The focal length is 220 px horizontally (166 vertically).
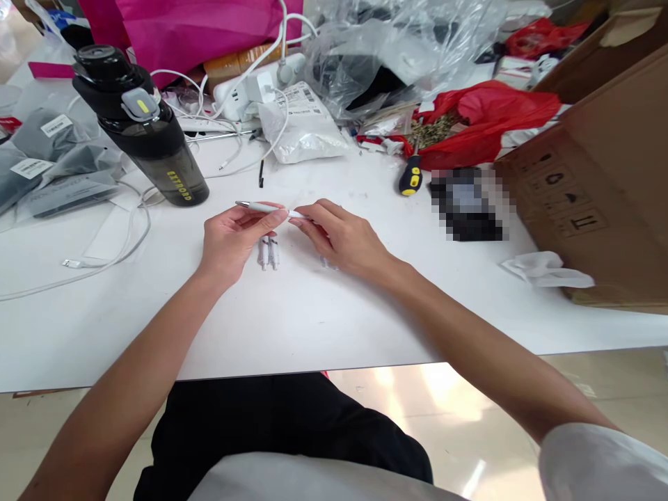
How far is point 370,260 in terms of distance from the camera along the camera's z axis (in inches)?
11.27

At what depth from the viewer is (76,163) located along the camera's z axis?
0.260m

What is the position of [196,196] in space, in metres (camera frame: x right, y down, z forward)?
(-0.233, -0.123, 0.327)

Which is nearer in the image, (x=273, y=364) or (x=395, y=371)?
(x=273, y=364)

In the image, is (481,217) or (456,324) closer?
(456,324)

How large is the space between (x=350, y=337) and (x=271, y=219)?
0.230 meters

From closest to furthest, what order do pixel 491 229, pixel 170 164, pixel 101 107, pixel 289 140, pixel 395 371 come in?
pixel 101 107
pixel 170 164
pixel 289 140
pixel 491 229
pixel 395 371

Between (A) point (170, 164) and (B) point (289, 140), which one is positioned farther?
(B) point (289, 140)

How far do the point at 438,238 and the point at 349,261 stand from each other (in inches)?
9.72

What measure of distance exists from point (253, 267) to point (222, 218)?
4.41 inches

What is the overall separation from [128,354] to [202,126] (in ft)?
1.766

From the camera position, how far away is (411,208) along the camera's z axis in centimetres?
45.6

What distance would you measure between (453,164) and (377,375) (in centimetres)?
105.4

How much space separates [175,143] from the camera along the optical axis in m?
0.228

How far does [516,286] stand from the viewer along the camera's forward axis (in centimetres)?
44.0

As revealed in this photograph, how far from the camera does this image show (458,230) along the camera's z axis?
0.466m

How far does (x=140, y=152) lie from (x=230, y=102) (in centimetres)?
31.3

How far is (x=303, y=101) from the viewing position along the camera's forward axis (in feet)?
1.397

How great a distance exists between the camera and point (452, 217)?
47.2cm

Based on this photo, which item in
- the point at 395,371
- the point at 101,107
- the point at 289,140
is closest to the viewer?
the point at 101,107

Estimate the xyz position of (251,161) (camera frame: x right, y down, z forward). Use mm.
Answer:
(-161, -232, 405)

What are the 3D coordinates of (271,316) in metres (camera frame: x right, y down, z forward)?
(-0.086, 0.122, 0.289)

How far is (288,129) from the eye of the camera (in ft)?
1.259
